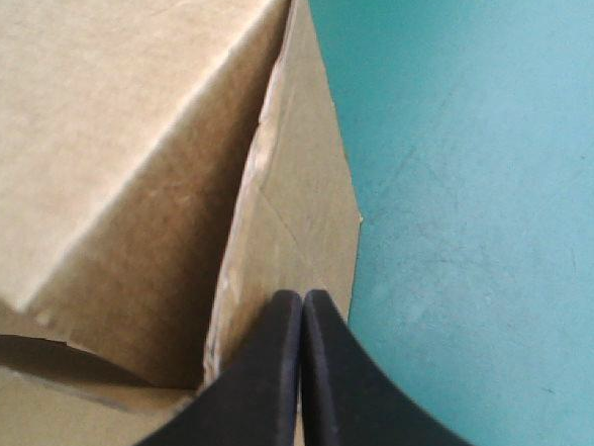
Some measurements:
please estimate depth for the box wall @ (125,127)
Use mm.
It's 105 mm away.

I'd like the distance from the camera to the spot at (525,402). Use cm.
Close to 24.2 cm.

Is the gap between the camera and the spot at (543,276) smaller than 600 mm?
yes

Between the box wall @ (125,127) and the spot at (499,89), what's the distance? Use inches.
Looks like 9.5 in.

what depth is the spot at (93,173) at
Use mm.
Looks like 100 mm.

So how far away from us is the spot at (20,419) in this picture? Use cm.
29.5 cm, roughly.

